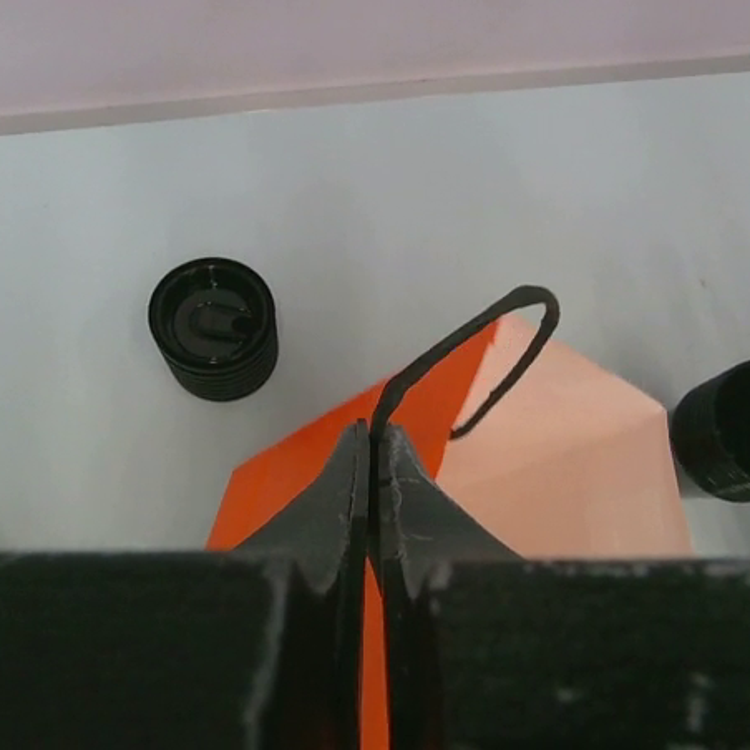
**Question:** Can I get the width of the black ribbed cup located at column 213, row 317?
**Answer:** 3.4 inches

